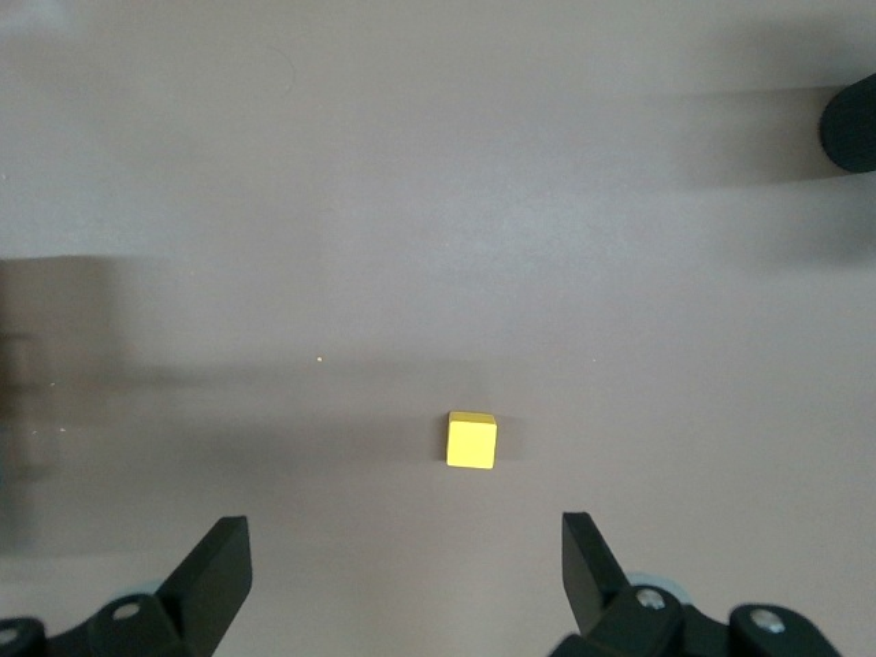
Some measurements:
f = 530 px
1. Compared to 3 in, is the yellow block wider? (Y/N)
N
2. From this vantage point, how far off is the yellow block?
21.8 in
